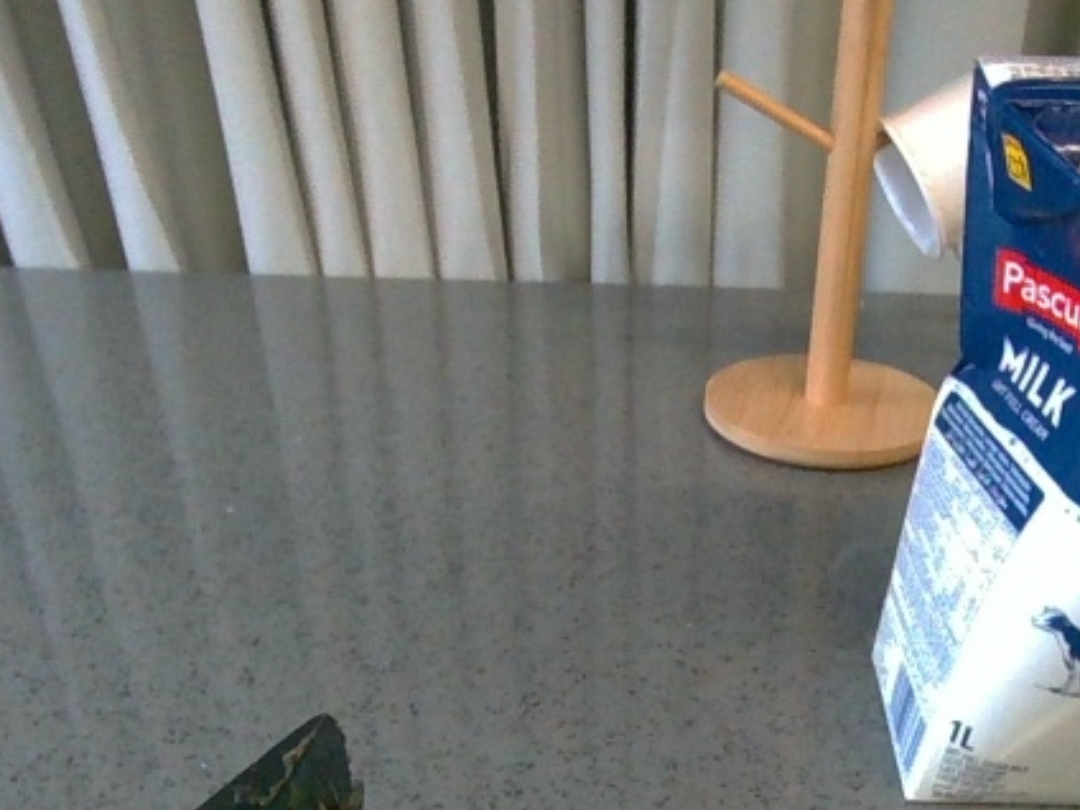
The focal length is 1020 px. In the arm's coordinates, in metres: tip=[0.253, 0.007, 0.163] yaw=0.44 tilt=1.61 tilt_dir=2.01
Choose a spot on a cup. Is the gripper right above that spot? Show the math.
Cup: at (918, 169)
Going straight down, the gripper lands: below the picture
Offset right in the picture ≈ 0.105 m
Offset up in the picture ≈ 0.389 m
Picture right, in the arm's axes = (cos(yaw), sin(yaw)) = (cos(0.44), sin(0.44)) = (0.905, 0.426)
Picture up, in the arm's axes = (-sin(yaw), cos(yaw)) = (-0.426, 0.905)
Move = offset right × picture right + offset up × picture up = 0.105 × (0.905, 0.426) + 0.389 × (-0.426, 0.905) = (-0.071, 0.397) m
Goal = tip + move = (0.253, 0.007) + (-0.071, 0.397) = (0.182, 0.404) m
Length of the move = √((-0.071)² + 0.397²) = 0.403 m
Lined up (within 0.02 m)? 0.403 ≥ 0.02, so no
